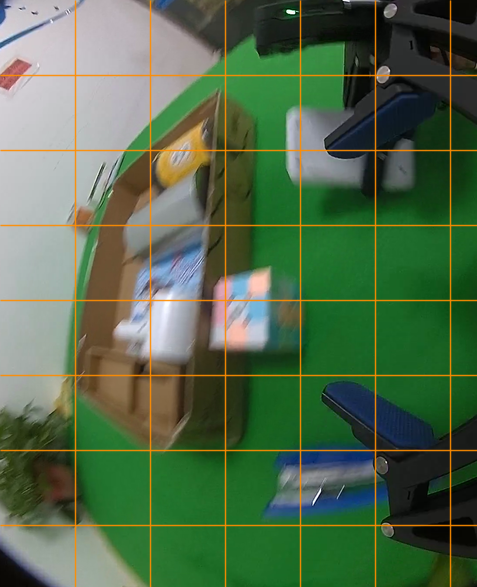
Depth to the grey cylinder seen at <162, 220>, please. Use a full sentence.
The estimated depth of the grey cylinder seen at <162, 220> from the camera is 285mm.
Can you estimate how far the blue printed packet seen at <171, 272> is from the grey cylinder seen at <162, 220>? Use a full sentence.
A straight line from the grey cylinder seen at <162, 220> to the blue printed packet seen at <171, 272> would be 66mm long.
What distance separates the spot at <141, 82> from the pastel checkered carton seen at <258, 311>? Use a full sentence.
The straight-line distance between the spot at <141, 82> and the pastel checkered carton seen at <258, 311> is 1697mm.
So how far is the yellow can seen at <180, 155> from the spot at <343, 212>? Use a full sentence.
The estimated distance from the spot at <343, 212> to the yellow can seen at <180, 155> is 201mm.
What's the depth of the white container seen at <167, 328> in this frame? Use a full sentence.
Looking through the camera, the white container seen at <167, 328> is about 220mm away.
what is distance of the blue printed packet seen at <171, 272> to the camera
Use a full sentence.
The camera sees the blue printed packet seen at <171, 272> at a depth of 320mm.
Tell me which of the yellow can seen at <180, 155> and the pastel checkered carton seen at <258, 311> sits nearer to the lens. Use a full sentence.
The yellow can seen at <180, 155> and the pastel checkered carton seen at <258, 311> differ in depth, and the closer of them is the pastel checkered carton.
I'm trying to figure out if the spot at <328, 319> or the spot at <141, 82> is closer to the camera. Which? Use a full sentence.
Of the spot at <328, 319> and the spot at <141, 82>, the one in front from the camera's view is the spot at <328, 319>.
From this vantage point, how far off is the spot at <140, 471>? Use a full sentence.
The picture puts the spot at <140, 471> at a depth of 345mm.
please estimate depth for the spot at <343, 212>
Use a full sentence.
The estimated depth of the spot at <343, 212> from the camera is 226mm.
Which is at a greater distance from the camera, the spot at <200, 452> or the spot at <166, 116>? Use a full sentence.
In terms of distance to the camera, between the spot at <200, 452> and the spot at <166, 116> the larger belongs to the spot at <166, 116>.
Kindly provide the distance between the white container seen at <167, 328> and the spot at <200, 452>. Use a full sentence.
The estimated distance from the spot at <200, 452> to the white container seen at <167, 328> is 165mm.
